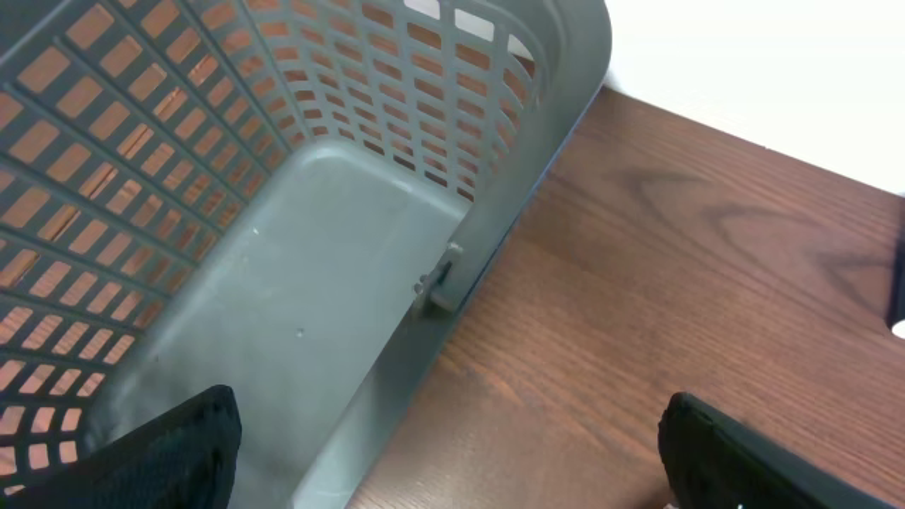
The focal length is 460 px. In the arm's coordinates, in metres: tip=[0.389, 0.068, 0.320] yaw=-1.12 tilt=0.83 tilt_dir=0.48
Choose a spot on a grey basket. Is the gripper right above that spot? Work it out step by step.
Grey basket: at (284, 149)
Where the gripper would land: (464, 429)
Error right in the image ≈ -0.177 m
Error up in the image ≈ 0.257 m
Image right, in the arm's axes = (cos(yaw), sin(yaw)) = (cos(-1.12), sin(-1.12)) = (0.436, -0.900)
Image up, in the arm's axes = (-sin(yaw), cos(yaw)) = (0.900, 0.436)
Move = error right × image right + error up × image up = -0.177 × (0.436, -0.900) + 0.257 × (0.900, 0.436) = (0.154, 0.271) m
Target = tip + move = (0.389, 0.068) + (0.154, 0.271) = (0.543, 0.339) m
Distance to move = √(0.154² + 0.271²) = 0.312 m
Lined up (within 0.02 m)? 0.312 ≥ 0.02, so no
